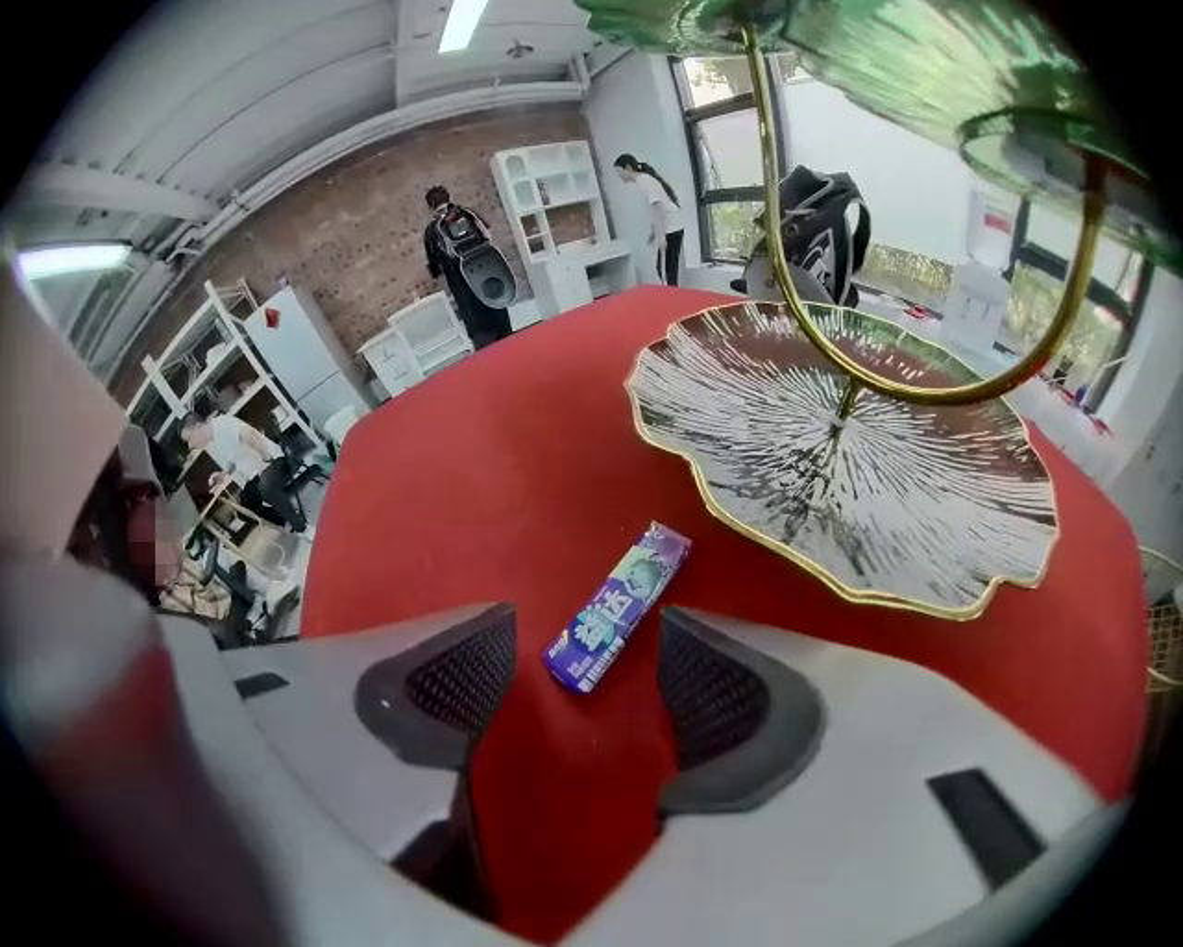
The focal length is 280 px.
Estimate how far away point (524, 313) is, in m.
3.01
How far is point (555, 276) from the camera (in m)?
2.40
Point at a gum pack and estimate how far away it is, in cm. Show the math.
Location: (616, 605)
Endpoints: (597, 591), (639, 622)
Apparent span = √((639 - 597)² + (622 - 591)²) = 52 px
Real span ≈ 2.1 cm
Depth = focal length · real span / apparent span = 280 · 2.1 / 52 = 11.3 cm
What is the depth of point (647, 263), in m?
2.71
